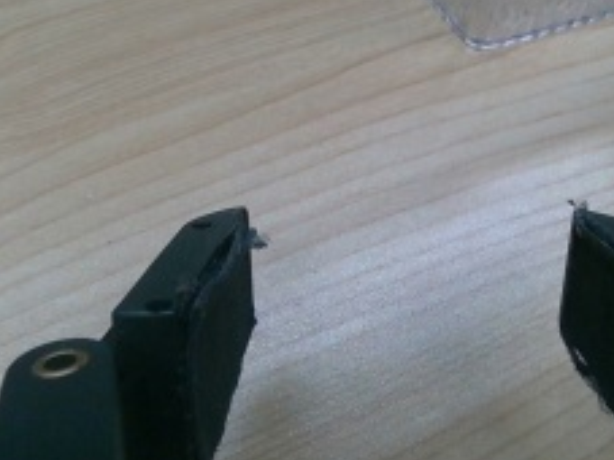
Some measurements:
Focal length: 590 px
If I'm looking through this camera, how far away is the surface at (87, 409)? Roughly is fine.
It's 0.06 m away.
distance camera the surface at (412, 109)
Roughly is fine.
Roughly 0.16 m from the viewpoint.
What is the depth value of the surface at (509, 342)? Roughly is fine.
About 0.12 m.
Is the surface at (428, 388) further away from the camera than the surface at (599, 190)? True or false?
false
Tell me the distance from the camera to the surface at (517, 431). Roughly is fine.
It's roughly 0.11 m from the lens.
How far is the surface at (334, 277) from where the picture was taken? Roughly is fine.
Roughly 0.13 m.
